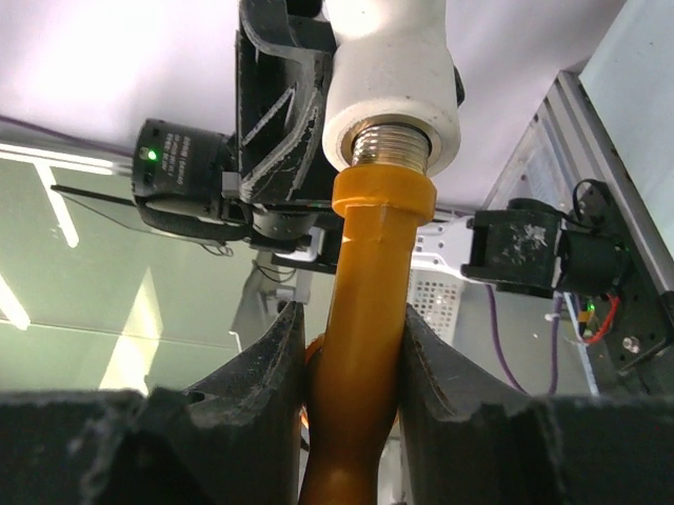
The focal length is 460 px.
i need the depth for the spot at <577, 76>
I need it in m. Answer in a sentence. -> The spot at <577, 76> has a depth from the camera of 0.604 m.
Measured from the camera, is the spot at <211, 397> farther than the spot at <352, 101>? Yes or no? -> No
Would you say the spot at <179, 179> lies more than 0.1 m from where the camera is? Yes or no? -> Yes
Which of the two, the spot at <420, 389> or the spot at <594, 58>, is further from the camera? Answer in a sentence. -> Comparing how far the spot at <420, 389> and the spot at <594, 58> are from the camera, the farther is the spot at <594, 58>.
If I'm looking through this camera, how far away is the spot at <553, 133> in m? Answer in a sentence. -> The spot at <553, 133> is at a depth of 0.603 m.
